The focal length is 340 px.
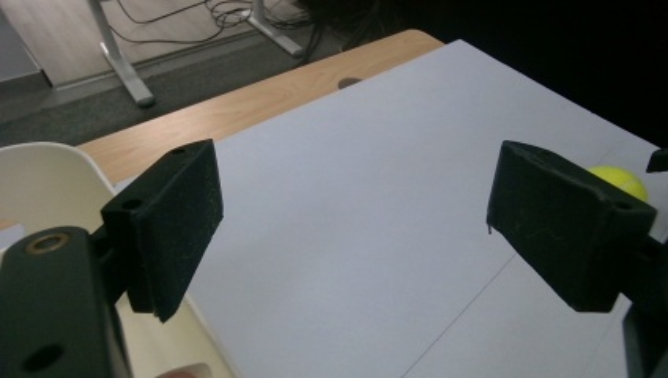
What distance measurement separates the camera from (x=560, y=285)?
0.076 meters

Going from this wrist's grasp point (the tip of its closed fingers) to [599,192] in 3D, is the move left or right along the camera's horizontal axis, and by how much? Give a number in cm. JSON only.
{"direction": "right", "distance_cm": 4.8}

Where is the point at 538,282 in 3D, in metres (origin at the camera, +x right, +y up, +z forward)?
(0.192, -0.088, 0.320)

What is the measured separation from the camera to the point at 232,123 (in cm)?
44.0

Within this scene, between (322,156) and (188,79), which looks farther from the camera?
(188,79)

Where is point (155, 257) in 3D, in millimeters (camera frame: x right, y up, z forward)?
(-36, -14, 68)

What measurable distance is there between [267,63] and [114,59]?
2.212ft

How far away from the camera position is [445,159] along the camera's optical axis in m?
0.414

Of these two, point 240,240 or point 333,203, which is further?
point 333,203

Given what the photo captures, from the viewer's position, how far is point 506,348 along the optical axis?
276mm

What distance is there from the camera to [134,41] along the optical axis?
1702mm

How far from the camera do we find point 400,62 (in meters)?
0.593

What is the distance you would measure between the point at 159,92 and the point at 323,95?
1.245 metres

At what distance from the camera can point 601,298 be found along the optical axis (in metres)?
0.070

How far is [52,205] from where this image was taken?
19.2 centimetres

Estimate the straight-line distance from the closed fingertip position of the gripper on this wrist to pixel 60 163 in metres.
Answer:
0.160

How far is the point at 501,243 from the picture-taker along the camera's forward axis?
0.344 meters

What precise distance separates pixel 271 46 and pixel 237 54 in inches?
7.86

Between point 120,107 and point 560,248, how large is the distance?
1.627 m

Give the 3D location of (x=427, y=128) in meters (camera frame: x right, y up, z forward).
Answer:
(0.123, 0.080, 0.450)

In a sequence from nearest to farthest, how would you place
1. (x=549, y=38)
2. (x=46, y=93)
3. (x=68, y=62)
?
1. (x=549, y=38)
2. (x=46, y=93)
3. (x=68, y=62)

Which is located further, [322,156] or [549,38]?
[549,38]

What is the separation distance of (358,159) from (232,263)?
0.601 ft

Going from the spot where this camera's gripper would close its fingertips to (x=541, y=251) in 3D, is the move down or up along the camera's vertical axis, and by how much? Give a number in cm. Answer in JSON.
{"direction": "down", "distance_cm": 1.9}

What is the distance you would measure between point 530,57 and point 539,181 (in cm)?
124.8

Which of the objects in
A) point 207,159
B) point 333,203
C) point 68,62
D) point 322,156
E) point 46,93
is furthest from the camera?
point 68,62

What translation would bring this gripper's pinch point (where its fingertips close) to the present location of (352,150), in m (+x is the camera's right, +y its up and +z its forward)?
(0.017, 0.041, 0.298)
